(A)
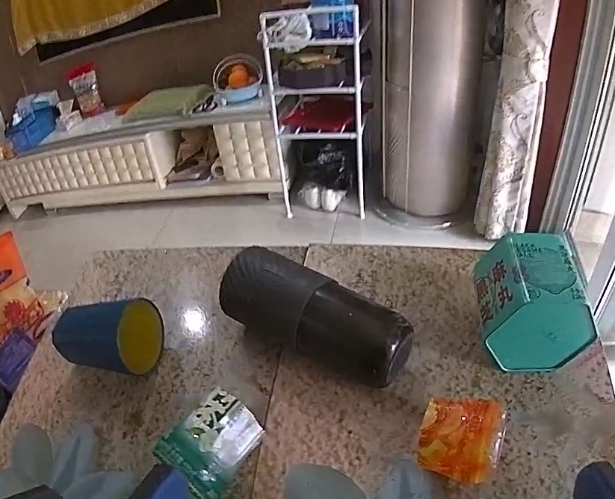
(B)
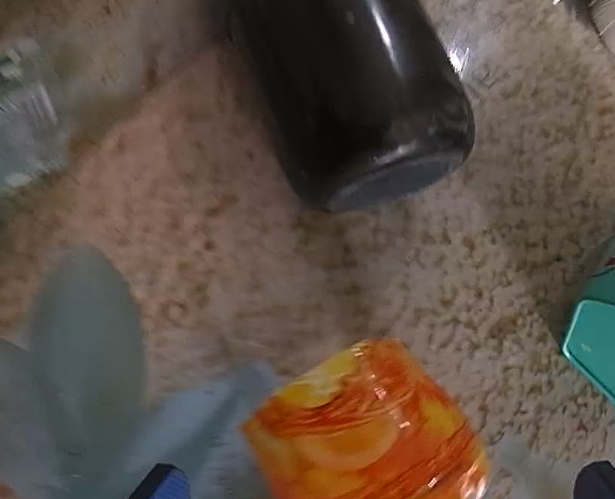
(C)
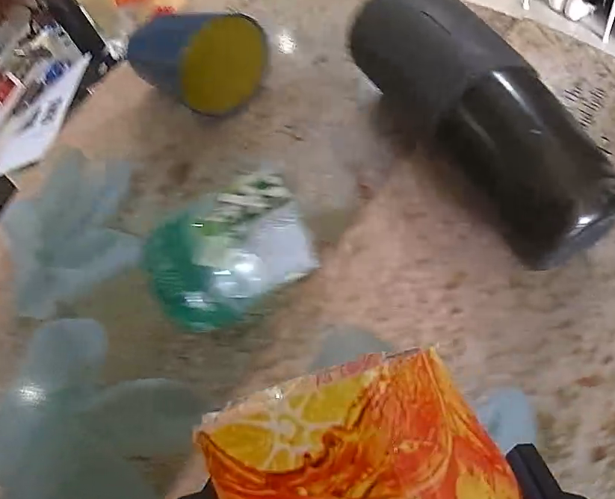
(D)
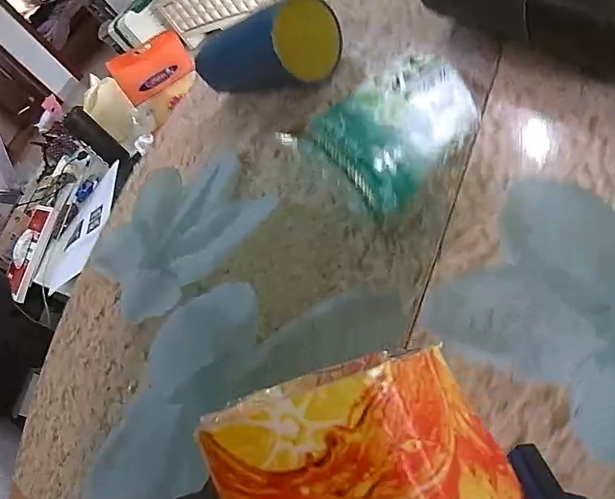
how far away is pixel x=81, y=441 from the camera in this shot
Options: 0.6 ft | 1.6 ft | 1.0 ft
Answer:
1.0 ft
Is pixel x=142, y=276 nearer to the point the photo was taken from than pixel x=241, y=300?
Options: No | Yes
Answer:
No
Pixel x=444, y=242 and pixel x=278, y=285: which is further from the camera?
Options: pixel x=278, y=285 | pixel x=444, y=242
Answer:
pixel x=278, y=285
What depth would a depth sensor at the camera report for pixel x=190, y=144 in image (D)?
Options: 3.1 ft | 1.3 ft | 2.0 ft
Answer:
1.3 ft
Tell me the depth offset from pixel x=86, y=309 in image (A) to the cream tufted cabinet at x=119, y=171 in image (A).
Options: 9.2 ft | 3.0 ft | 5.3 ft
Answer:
5.3 ft
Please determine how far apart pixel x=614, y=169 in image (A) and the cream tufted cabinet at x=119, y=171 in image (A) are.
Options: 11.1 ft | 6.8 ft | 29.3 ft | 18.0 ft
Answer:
6.8 ft
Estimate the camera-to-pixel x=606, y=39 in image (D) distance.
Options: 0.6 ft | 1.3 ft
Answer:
0.6 ft
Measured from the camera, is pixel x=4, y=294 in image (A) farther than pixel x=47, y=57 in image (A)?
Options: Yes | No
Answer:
No
